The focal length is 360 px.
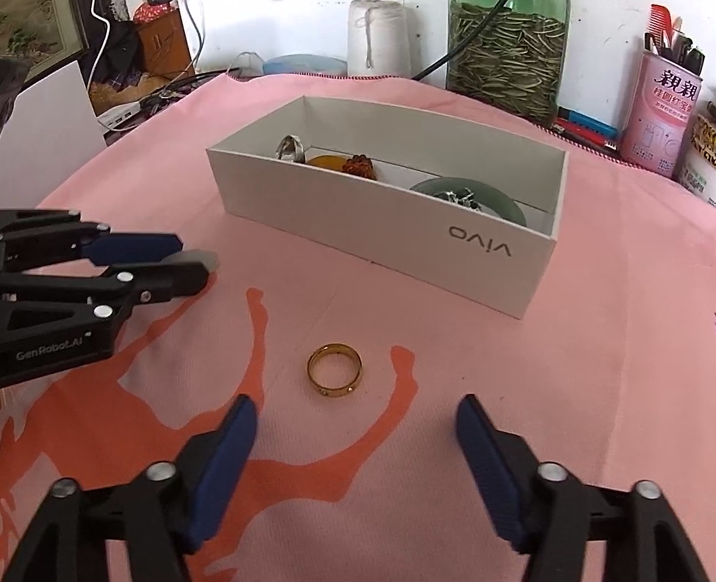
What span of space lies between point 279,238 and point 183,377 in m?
0.092

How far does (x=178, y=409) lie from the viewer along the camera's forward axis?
12.8 cm

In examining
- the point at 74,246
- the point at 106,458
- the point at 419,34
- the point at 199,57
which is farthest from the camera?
the point at 199,57

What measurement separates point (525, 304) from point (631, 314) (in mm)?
68

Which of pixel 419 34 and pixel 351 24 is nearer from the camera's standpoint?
pixel 351 24

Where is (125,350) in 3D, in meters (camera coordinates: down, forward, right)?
(0.028, 0.149, -0.115)

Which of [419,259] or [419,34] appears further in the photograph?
[419,34]

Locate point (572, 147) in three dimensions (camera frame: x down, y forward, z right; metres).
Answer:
(-0.119, 0.236, 0.173)

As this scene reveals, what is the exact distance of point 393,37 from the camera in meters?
0.309

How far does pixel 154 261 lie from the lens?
0.584 feet

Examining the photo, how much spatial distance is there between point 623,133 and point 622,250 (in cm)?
17.6

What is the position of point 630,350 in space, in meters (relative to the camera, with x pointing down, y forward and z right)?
(0.026, 0.130, 0.128)

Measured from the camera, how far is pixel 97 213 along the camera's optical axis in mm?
246

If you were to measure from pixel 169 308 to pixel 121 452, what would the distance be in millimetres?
77

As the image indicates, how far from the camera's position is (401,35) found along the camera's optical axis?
0.312 m

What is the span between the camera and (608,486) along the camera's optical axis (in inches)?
3.66

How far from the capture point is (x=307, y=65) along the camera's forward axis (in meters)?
0.408

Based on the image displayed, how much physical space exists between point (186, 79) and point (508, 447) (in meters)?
0.746

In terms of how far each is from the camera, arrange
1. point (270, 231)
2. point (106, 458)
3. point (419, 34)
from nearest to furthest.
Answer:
point (106, 458) < point (270, 231) < point (419, 34)

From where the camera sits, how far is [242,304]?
16.3 cm

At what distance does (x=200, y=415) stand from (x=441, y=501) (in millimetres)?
96

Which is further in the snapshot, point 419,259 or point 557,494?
point 419,259

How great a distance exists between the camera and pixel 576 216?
0.637 ft
